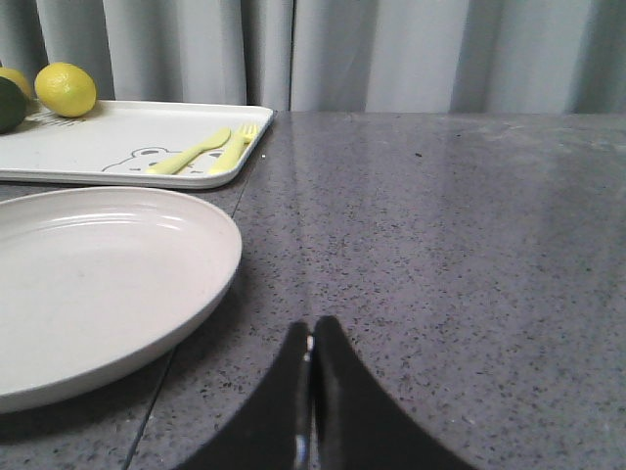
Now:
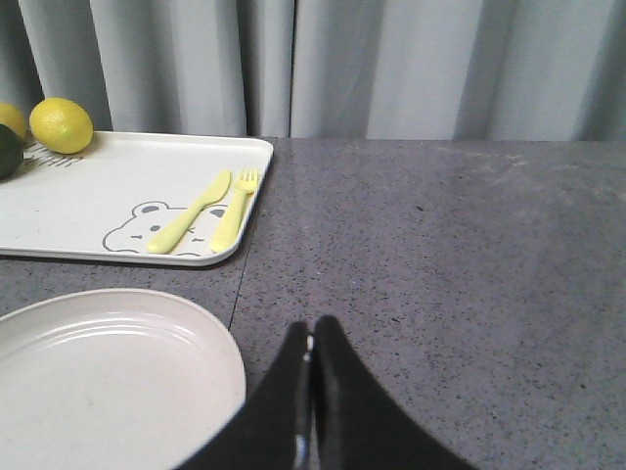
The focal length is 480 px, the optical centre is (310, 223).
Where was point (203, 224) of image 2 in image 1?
[202, 162]
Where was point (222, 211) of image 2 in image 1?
[220, 154]
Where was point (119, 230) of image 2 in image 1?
[118, 165]
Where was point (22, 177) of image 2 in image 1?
[24, 132]
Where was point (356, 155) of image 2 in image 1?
[355, 121]
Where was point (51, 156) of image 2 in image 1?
[54, 119]
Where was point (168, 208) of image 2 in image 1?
[167, 151]
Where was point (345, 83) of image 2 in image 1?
[344, 58]
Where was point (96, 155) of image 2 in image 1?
[98, 118]
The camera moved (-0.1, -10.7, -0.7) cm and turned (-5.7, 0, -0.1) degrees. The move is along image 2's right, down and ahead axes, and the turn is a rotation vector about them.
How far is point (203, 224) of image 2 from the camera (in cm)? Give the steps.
Match in image 1: (202, 162)
Lens distortion: small
Without the rotation = (202, 162) rotated by (5.7, 0, 0.1) degrees = (200, 112)
Shift in y = 112 - 224 = -112 px
Pixels from centre = 112 - 223 = -111 px
Depth = (focal length * move down - pixels from centre * move ahead) / shift = (480 * (-10.7) - (-111) * (-0.7)) / (-112) = (-5136 - 77.7) / (-112) = -5213.7 / (-112) = 46.6 cm
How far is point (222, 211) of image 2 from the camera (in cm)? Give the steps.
Match in image 1: (220, 154)
Lens distortion: small
Without the rotation = (220, 154) rotated by (5.7, 0, 0.1) degrees = (218, 104)
Shift in y = 104 - 211 = -107 px
Pixels from centre = 104 - 223 = -119 px
Depth = (focal length * move down - pixels from centre * move ahead) / shift = (480 * (-10.7) - (-119) * (-0.7)) / (-107) = (-5136 - 83.3) / (-107) = -5219.3 / (-107) = 48.8 cm
